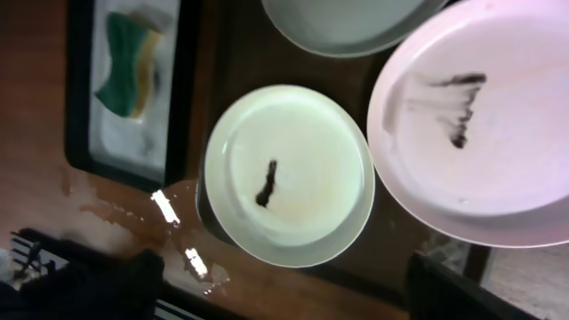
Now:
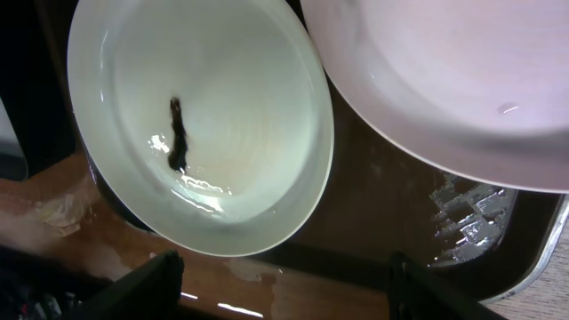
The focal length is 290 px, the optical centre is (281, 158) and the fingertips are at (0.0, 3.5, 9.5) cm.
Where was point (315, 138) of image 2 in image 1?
[359, 200]
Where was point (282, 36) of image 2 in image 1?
[350, 140]
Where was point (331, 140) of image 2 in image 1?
[371, 202]
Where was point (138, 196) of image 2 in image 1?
[228, 218]
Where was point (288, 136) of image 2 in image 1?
[341, 196]
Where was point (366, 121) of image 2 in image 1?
[392, 195]
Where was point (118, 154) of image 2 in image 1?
[220, 187]
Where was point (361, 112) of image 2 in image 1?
[390, 190]
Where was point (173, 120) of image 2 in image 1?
[268, 173]
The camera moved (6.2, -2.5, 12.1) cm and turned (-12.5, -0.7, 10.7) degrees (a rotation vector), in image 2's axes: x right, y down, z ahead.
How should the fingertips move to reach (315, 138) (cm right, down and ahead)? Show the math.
Same point in image 1: (359, 200)
Lens distortion: small
Corrected for the turn = (359, 200) rotated by (12.5, 0.7, -10.7) degrees = (363, 121)
Disparity in x = 363 - 315 = 48 px
Pixels from centre = 363 - 281 = 82 px
Depth = (focal length * move right - pixels from centre * move ahead) / disparity = (290 * 6.2 - 82 * 12.1) / 48 = (1798 - 992.2) / 48 = 805.8 / 48 = 16.8 cm
Right of the camera = (x - centre x) * depth / focal length = (315 - 281) * 16.8 / 290 = 2.0 cm
Down from the camera = (y - centre y) * depth / focal length = (138 - 158) * 16.8 / 290 = -1.2 cm
Offset = (right, down, depth) - fingertips = (2.0, -1.2, 16.8) - (0.0, 3.5, 9.5) = (2.0, -4.7, 7.3) cm
Would the fingertips close on that exact spot? no
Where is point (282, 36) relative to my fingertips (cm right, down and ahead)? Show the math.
Same point in image 1: (350, 140)
Lens distortion: small
Corrected for the turn = (350, 140) rotated by (12.5, 0.7, -10.7) degrees = (346, 61)
Disparity in x = 346 - 282 = 64 px
Pixels from centre = 346 - 281 = 65 px
Depth = (focal length * move right - pixels from centre * move ahead) / disparity = (290 * 6.2 - 65 * 12.1) / 64 = (1798 - 786.5) / 64 = 1011.5 / 64 = 15.8 cm
Right of the camera ≈ 0.0 cm
Down from the camera ≈ -6.8 cm
Offset = (right, down, depth) - fingertips = (0.0, -6.8, 15.8) - (0.0, 3.5, 9.5) = (0.0, -10.3, 6.3) cm
Would the fingertips close on that exact spot? no
